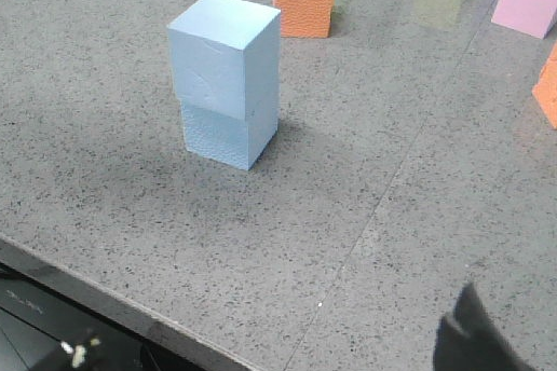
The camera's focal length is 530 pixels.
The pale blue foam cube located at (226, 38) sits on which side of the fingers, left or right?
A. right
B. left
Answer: B
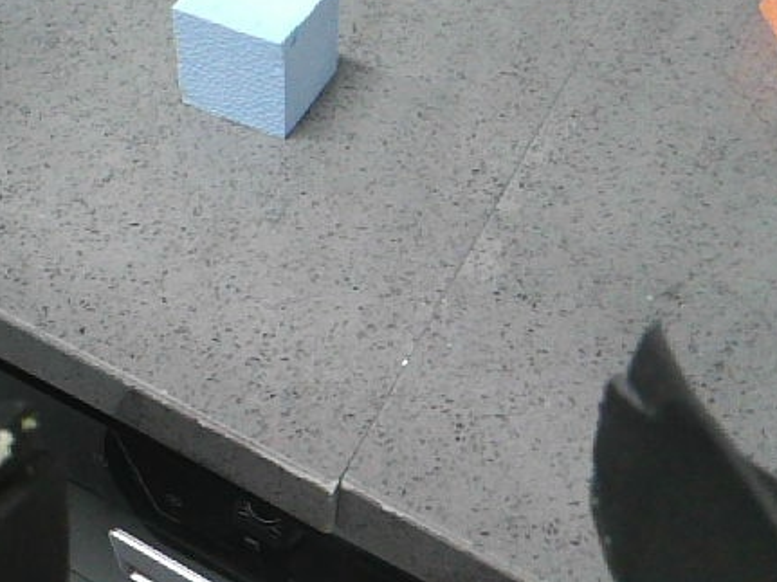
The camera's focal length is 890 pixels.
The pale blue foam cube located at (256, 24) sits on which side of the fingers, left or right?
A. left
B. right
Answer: A
